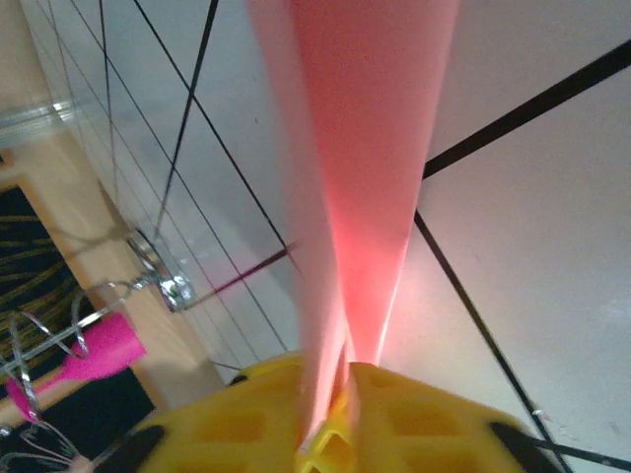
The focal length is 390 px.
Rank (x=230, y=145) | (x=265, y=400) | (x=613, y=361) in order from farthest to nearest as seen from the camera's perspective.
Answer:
1. (x=230, y=145)
2. (x=613, y=361)
3. (x=265, y=400)

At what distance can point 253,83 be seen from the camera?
6.30 inches

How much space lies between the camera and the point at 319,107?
0.120 meters

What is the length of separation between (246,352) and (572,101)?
1.269 ft

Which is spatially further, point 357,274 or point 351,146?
point 357,274

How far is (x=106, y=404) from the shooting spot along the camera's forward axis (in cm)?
64.4

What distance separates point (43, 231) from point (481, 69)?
767mm

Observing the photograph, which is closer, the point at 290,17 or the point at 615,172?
the point at 615,172

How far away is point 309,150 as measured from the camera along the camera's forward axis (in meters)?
0.135

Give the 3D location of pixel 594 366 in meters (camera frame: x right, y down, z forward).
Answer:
(0.073, 0.033, 0.101)

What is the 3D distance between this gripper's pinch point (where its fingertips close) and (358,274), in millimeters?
57

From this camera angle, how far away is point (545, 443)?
0.129m

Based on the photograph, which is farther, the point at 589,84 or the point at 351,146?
the point at 351,146

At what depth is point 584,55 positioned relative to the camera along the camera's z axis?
0.072 m

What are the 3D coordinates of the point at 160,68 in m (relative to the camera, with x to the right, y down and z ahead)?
(-0.091, -0.101, 0.227)

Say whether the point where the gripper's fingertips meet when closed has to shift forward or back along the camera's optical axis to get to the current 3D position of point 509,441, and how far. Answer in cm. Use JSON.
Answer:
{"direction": "back", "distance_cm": 3.6}

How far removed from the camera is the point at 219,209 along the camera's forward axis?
265 millimetres

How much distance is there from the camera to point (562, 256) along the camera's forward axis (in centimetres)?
9.4

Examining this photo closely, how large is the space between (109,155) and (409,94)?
472mm

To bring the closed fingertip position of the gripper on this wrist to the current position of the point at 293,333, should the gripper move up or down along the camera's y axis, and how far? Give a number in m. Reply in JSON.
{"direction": "down", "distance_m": 0.030}

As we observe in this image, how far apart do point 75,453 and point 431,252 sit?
0.723 metres

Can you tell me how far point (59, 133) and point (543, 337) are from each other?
0.830 meters

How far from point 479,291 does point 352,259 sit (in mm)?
44

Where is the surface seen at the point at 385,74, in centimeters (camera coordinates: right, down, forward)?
(1.8, -4.4, 10.2)

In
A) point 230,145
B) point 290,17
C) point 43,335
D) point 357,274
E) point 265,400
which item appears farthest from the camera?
point 43,335

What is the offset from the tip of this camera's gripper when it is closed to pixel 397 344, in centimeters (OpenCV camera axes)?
(3.4, 1.1, 7.9)

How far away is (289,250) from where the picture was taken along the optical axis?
0.210 meters
